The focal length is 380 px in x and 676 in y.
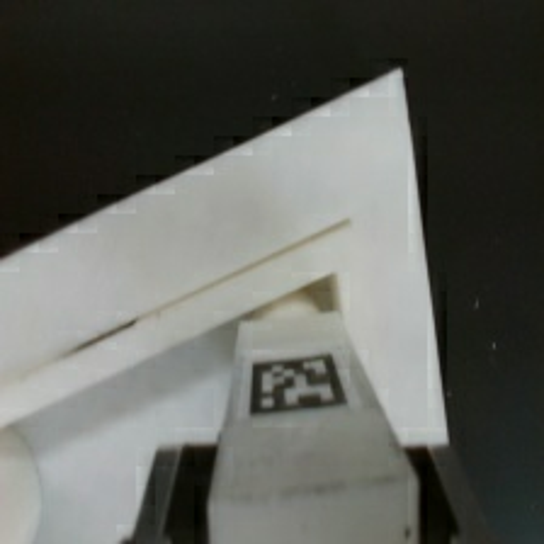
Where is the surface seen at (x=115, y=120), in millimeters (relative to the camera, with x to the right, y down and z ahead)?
(-59, -31, 142)

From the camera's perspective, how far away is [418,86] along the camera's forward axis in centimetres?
14.2

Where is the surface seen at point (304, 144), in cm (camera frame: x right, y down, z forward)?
(0.9, -2.1, 11.6)

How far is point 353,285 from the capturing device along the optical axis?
11.9 cm

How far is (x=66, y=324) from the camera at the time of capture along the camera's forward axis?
12.0 cm

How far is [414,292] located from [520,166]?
0.06 meters

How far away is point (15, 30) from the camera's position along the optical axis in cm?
13.9

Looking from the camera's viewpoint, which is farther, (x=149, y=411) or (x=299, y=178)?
(x=149, y=411)

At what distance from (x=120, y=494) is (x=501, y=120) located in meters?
0.17

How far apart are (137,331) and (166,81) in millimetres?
54

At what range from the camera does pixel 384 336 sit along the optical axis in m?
0.12

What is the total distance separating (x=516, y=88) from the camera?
14.3 centimetres

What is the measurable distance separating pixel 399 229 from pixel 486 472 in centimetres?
8.0

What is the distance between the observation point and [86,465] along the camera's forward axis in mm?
152

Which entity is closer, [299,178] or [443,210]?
[299,178]

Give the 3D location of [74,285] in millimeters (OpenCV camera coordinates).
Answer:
(-62, 3, 119)

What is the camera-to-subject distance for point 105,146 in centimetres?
14.3

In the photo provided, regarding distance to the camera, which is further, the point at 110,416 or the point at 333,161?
the point at 110,416

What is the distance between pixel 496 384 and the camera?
15.2 centimetres

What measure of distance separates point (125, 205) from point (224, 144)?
41mm

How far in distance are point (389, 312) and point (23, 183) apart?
5.31 inches
